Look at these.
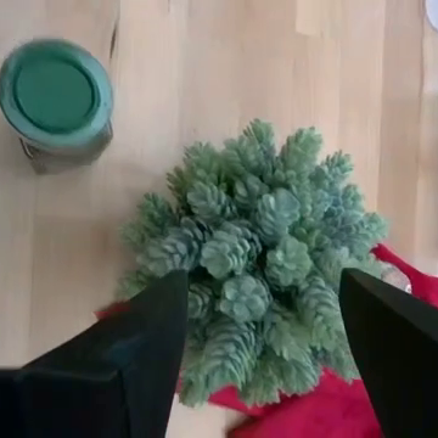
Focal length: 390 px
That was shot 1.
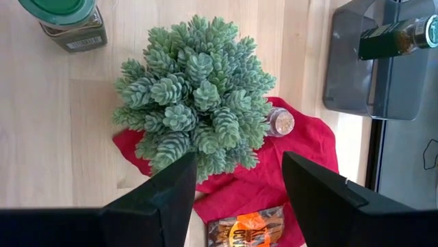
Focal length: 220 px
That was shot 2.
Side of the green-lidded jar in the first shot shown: left.
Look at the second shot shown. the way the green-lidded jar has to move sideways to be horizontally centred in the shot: left.
